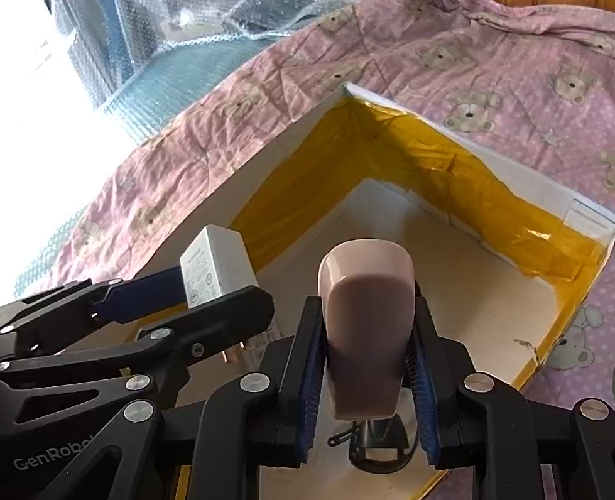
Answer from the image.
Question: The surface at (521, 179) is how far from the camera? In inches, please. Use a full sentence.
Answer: The range from the camera to the surface at (521, 179) is 7.9 in.

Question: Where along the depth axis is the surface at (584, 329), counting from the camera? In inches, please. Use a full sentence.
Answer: Along the camera's viewing axis, the surface at (584, 329) is 9.4 in out.

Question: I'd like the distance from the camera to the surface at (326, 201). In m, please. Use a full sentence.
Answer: The distance between the lens and the surface at (326, 201) is 0.347 m.

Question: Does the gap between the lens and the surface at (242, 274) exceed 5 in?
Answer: Yes

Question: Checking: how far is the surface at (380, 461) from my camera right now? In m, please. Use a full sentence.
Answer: The estimated depth of the surface at (380, 461) from the camera is 0.236 m.

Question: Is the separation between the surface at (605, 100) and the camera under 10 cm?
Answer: No

